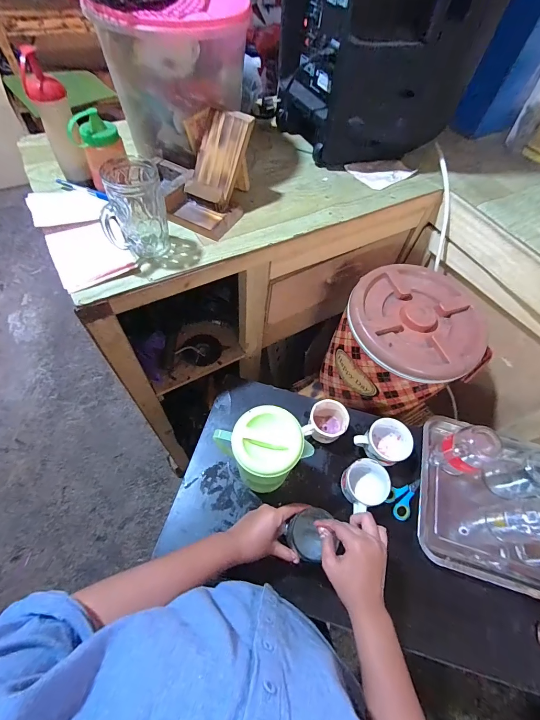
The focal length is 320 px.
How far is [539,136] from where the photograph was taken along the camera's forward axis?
2.474ft

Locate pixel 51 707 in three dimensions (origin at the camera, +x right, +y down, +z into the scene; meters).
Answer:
(-0.129, 0.205, 0.188)

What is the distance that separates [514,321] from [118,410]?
1.486m

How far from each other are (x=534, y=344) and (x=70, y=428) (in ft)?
5.460

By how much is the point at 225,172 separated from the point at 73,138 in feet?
0.828

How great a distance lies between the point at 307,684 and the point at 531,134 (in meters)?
1.135

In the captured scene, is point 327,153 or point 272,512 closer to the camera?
point 272,512

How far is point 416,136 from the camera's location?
0.702 m

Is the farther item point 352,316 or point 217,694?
point 352,316

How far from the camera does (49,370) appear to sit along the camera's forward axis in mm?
1538

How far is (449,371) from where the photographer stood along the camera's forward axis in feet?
1.913

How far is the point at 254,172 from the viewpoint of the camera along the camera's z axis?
69.5 cm

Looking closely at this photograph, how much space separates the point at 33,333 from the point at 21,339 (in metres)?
0.062

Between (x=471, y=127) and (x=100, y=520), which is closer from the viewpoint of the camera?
(x=471, y=127)

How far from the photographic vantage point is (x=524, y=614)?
0.557 m

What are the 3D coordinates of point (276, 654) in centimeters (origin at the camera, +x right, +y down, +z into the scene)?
(0.6, 26.4, 28.7)

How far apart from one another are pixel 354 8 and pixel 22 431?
1723 millimetres

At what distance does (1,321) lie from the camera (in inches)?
64.71

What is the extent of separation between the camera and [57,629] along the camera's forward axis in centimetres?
30.5

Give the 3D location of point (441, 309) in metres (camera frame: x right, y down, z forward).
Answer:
(0.353, -0.104, 0.658)

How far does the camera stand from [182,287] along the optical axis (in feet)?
1.789

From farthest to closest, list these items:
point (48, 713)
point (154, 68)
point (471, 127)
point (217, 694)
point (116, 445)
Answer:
point (116, 445) → point (471, 127) → point (154, 68) → point (217, 694) → point (48, 713)

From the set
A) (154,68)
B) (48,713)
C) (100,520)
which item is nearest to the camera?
(48,713)
